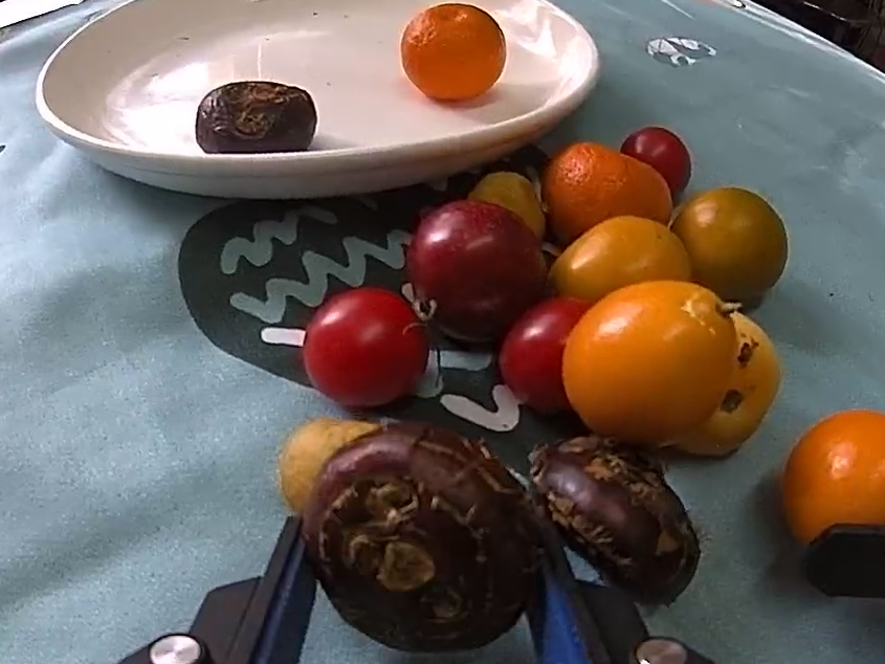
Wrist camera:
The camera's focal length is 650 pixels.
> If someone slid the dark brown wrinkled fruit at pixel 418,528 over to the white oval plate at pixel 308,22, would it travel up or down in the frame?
Up
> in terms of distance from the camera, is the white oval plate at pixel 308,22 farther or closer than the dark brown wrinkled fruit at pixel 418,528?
Farther
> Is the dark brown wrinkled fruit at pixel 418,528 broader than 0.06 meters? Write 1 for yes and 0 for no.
0
